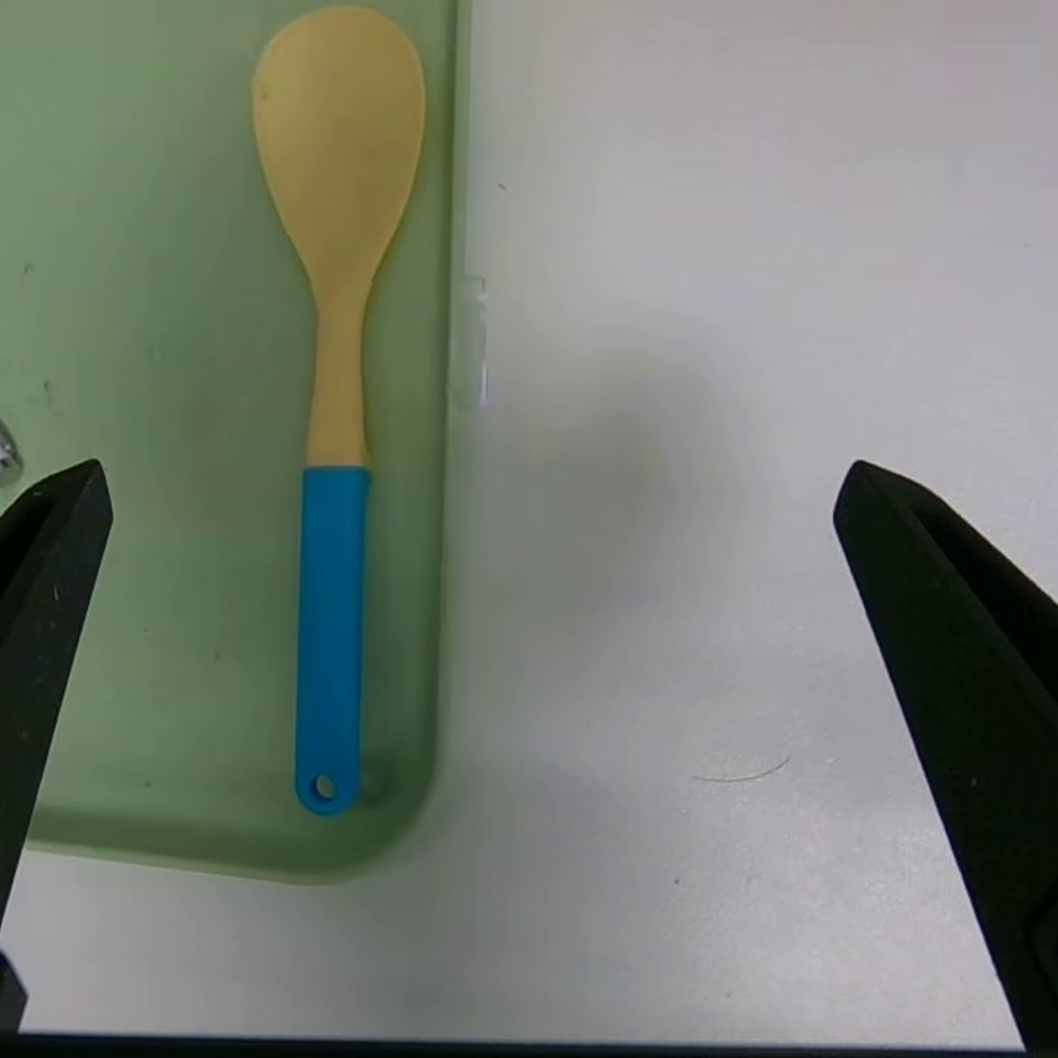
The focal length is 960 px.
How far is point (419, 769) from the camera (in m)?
0.23
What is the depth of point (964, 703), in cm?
9.7
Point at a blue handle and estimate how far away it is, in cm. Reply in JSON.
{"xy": [337, 487], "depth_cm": 21.4}
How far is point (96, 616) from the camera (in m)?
0.24
